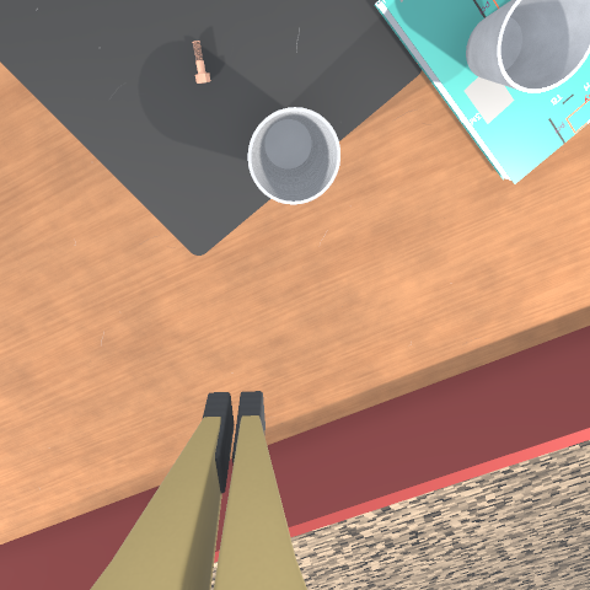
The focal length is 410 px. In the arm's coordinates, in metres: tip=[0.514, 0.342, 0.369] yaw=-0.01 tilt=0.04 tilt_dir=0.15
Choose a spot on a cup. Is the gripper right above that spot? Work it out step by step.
Cup: at (294, 155)
Where the gripper would land: (256, 167)
Offset right in the image ≈ 0.043 m
Offset up in the image ≈ 0.011 m
Image right, in the arm's axes = (cos(yaw), sin(yaw)) = (cos(-0.01), sin(-0.01)) = (1.000, -0.010)
Image up, in the arm's axes = (-sin(yaw), cos(yaw)) = (0.010, 1.000)
Move = offset right × image right + offset up × image up = 0.043 × (1.000, -0.010) + 0.011 × (0.010, 1.000) = (0.043, 0.011) m
New position = tip + move = (0.514, 0.342) + (0.043, 0.011) = (0.557, 0.353) m
Length of the move = √(0.043² + 0.011²) = 0.044 m
Lined up (within 0.02 m)? 0.044 ≥ 0.02, so no
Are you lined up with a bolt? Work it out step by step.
Bolt: at (200, 64)
Where the gripper would land: (256, 167)
Offset right in the image ≈ -0.047 m
Offset up in the image ≈ 0.102 m
Image right, in the arm's axes = (cos(yaw), sin(yaw)) = (cos(-0.01), sin(-0.01)) = (1.000, -0.010)
Image up, in the arm's axes = (-sin(yaw), cos(yaw)) = (0.010, 1.000)
Move = offset right × image right + offset up × image up = -0.047 × (1.000, -0.010) + 0.102 × (0.010, 1.000) = (-0.046, 0.102) m
New position = tip + move = (0.514, 0.342) + (-0.046, 0.102) = (0.468, 0.444) m
Length of the move = √((-0.046)² + 0.102²) = 0.112 m
Lined up (within 0.02 m)? 0.112 ≥ 0.02, so no
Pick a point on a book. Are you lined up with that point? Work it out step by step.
Book: at (508, 112)
Where the gripper would land: (256, 167)
Offset right in the image ≈ 0.262 m
Offset up in the image ≈ 0.046 m
Image right, in the arm's axes = (cos(yaw), sin(yaw)) = (cos(-0.01), sin(-0.01)) = (1.000, -0.010)
Image up, in the arm's axes = (-sin(yaw), cos(yaw)) = (0.010, 1.000)
Move = offset right × image right + offset up × image up = 0.262 × (1.000, -0.010) + 0.046 × (0.010, 1.000) = (0.262, 0.043) m
New position = tip + move = (0.514, 0.342) + (0.262, 0.043) = (0.776, 0.385) m
Length of the move = √(0.262² + 0.043²) = 0.266 m
Lined up (within 0.02 m)? 0.266 ≥ 0.02, so no
